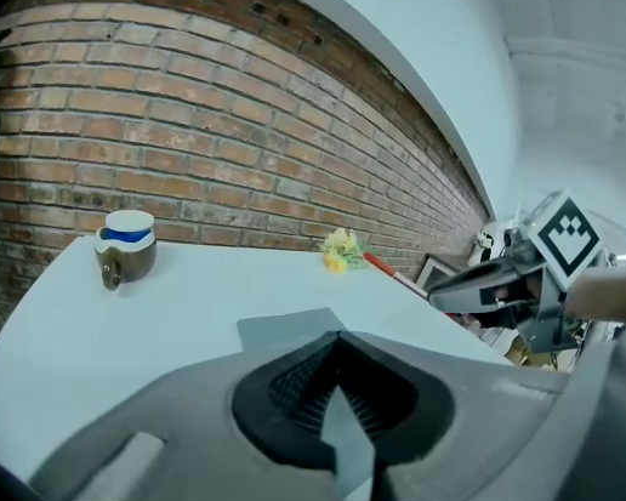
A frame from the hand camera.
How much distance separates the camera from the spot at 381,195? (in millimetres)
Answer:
743 mm.
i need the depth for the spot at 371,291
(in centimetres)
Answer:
42.8 cm.
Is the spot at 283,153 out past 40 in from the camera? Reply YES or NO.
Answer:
NO.
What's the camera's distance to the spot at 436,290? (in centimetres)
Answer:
18.5 cm.
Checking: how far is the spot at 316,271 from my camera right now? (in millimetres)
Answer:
453 mm.
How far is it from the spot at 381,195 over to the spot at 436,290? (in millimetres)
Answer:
647 mm.
